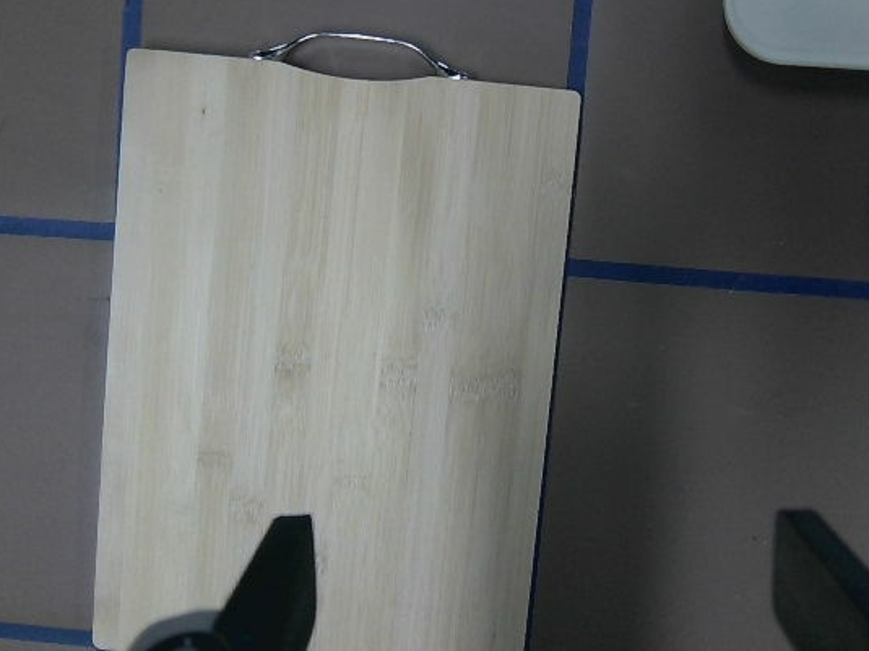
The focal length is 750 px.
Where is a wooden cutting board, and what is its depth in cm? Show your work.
Position in the image: (345, 359)
Endpoints: (107, 349), (552, 376)
Apparent size = √((552 − 107)² + (376 − 349)²) = 446 px
True size ≈ 24.1 cm
Depth = focal length × true size ÷ apparent size = 750 × 24.1 ÷ 446 = 40.5 cm
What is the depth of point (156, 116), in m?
0.396
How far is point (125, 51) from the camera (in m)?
0.401
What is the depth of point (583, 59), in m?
0.400
